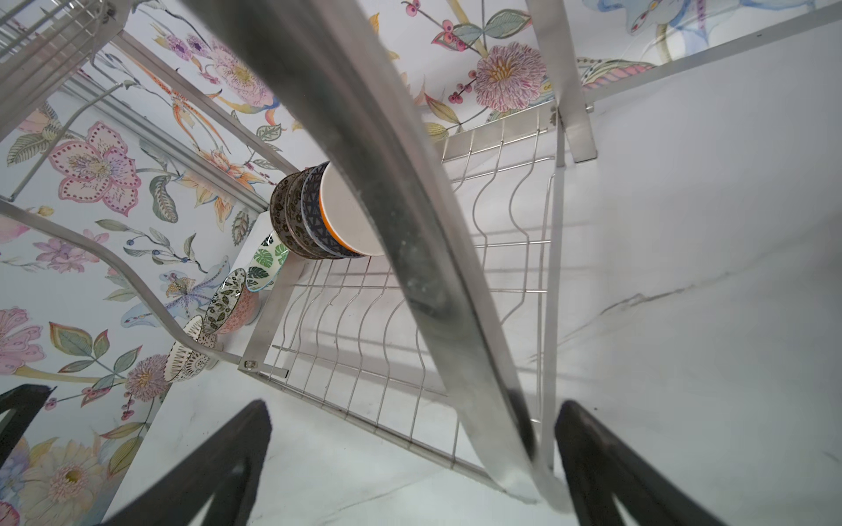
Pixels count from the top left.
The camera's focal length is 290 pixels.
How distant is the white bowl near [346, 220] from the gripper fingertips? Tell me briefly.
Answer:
The white bowl near [346, 220] lies roughly 9.1 inches from the fingertips.
